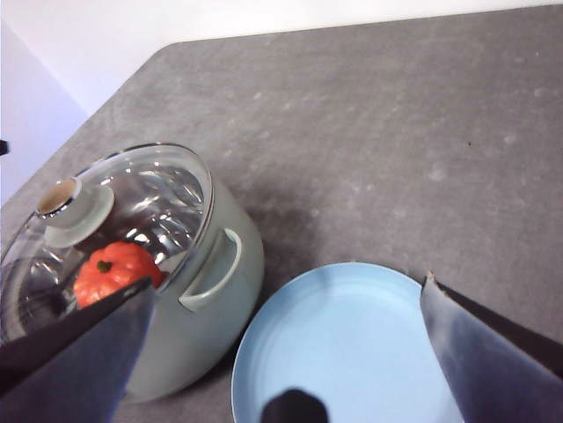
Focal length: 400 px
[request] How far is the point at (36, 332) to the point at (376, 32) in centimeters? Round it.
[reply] Approximately 71 centimeters
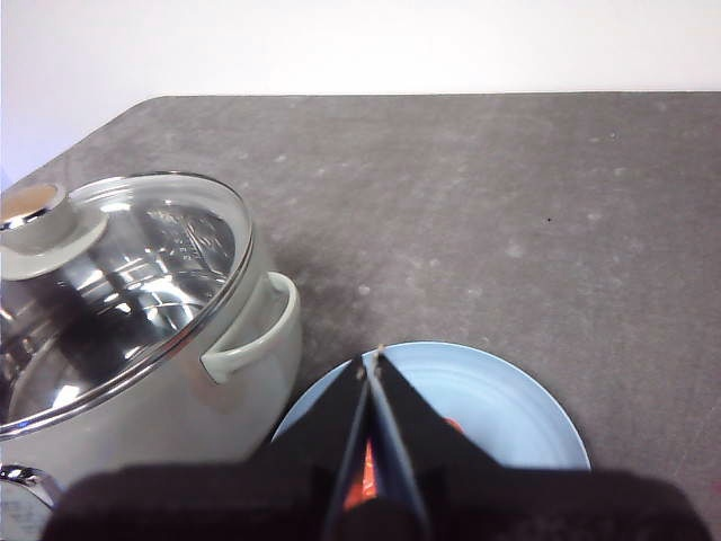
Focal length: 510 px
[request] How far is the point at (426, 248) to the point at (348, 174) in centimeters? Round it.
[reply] Approximately 19 centimeters
